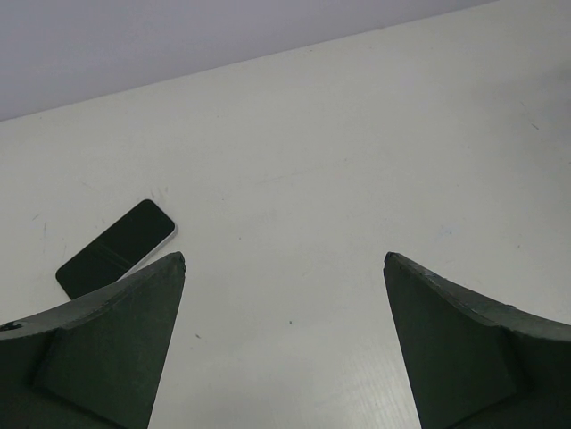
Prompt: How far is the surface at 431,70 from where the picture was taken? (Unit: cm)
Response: 55.8

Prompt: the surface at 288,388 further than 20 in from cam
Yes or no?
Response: no

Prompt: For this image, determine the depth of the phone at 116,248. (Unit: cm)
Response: 42.9

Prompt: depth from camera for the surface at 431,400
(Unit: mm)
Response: 101

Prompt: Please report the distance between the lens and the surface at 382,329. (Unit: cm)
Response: 37.2

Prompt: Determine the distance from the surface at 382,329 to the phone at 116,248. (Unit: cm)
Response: 32.7

